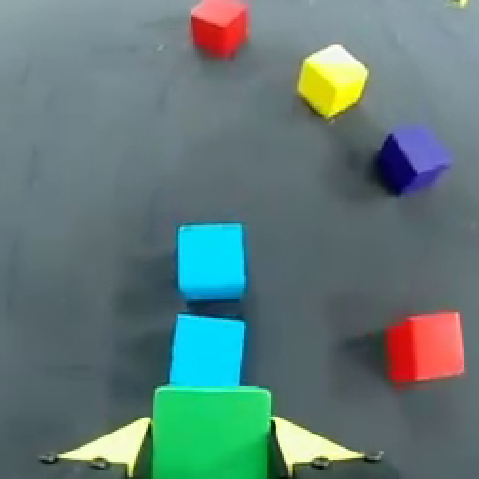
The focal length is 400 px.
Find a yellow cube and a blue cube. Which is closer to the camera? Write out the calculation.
Yellow cube: pixel (332, 84), depth ≈ 21.4 cm
Blue cube: pixel (211, 247), depth ≈ 18.7 cm
Comparison: 18.7 < 21.4
Closer: blue cube
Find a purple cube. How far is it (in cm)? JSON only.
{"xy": [411, 159], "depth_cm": 19.5}
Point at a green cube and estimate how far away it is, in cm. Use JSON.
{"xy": [211, 430], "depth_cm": 9.8}
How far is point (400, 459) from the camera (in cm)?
17.9
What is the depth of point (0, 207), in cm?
23.4
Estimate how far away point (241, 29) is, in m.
0.250
